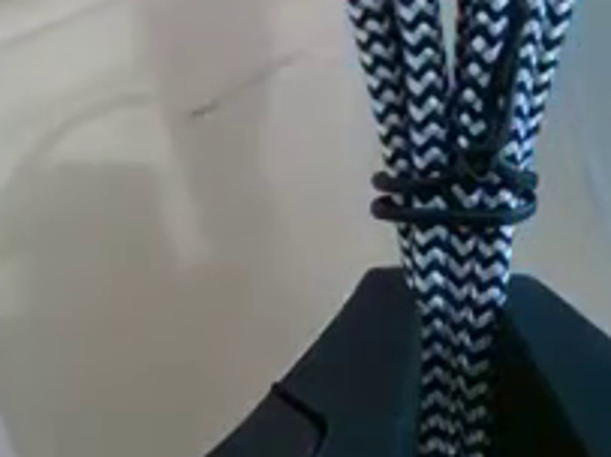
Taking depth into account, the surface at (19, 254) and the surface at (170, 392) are 3 cm apart.
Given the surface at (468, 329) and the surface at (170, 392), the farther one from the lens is the surface at (170, 392).
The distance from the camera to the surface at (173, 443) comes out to 17 cm.
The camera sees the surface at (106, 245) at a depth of 17 cm.
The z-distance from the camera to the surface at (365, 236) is 18 cm.
